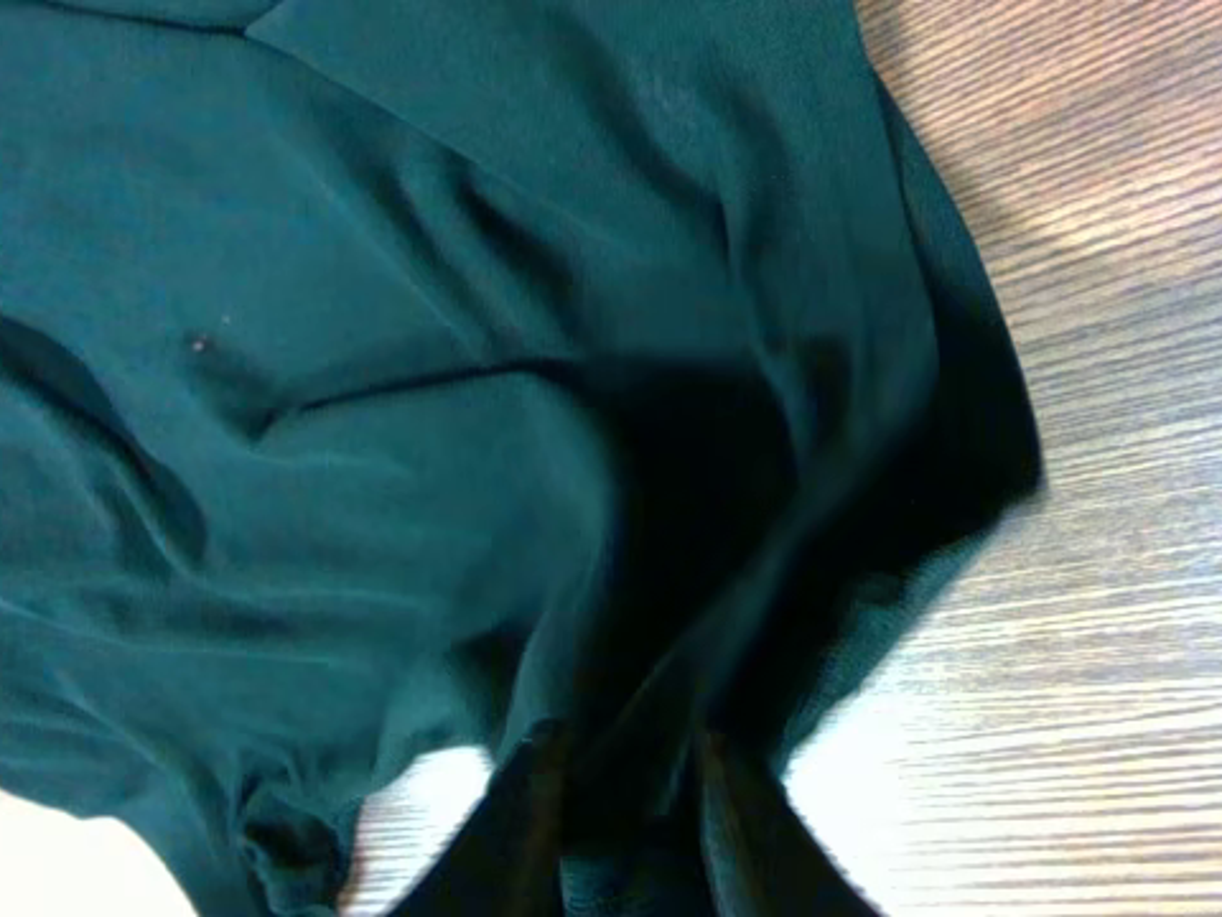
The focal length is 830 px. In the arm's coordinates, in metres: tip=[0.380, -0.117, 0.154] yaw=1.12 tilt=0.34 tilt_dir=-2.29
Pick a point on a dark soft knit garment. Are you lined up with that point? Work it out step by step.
Dark soft knit garment: at (436, 403)
Where the gripper would land: (827, 402)
Offset right in the picture ≈ -0.133 m
Offset up in the picture ≈ -0.013 m
Picture right, in the arm's axes = (cos(yaw), sin(yaw)) = (cos(1.12), sin(1.12)) = (0.436, 0.900)
Picture up, in the arm's axes = (-sin(yaw), cos(yaw)) = (-0.900, 0.436)
Move = offset right * picture right + offset up * picture up = -0.133 * (0.436, 0.900) + (-0.013) * (-0.900, 0.436) = (-0.046, -0.125) m
New position = tip + move = (0.380, -0.117) + (-0.046, -0.125) = (0.334, -0.242) m
Length of the move = sqrt((-0.046)^2 + (-0.125)^2) = 0.133 m
Lined up (within 0.02 m)? 0.133 >= 0.02, so no
